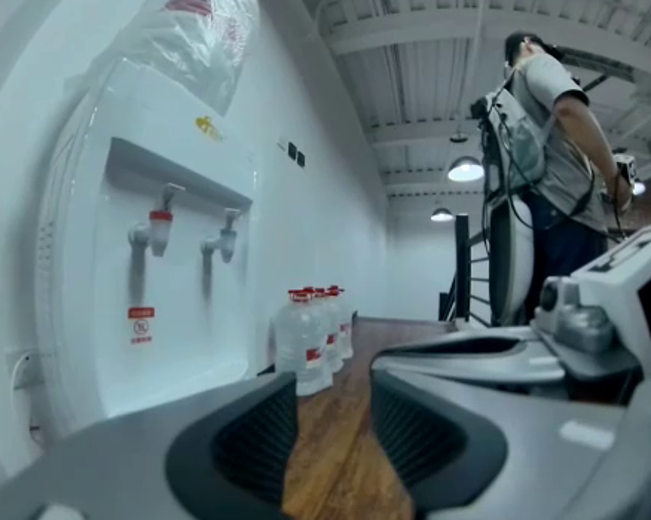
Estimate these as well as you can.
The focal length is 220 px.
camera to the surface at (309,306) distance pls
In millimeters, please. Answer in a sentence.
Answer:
Relative to the camera, the surface at (309,306) sits at a depth of 1079 mm.
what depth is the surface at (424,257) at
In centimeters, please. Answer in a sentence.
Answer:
From where the picture was taken, the surface at (424,257) is about 498.9 cm away.
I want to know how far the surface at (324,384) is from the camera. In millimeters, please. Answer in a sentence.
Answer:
From the lens, the surface at (324,384) is about 1027 mm away.
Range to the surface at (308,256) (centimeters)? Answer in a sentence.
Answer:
The surface at (308,256) lies at roughly 155.9 cm from the camera.
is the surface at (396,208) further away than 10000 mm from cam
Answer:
No
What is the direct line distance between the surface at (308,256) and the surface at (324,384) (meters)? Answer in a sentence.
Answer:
Measured in 3D, the distance from the surface at (308,256) to the surface at (324,384) is 0.847 m.
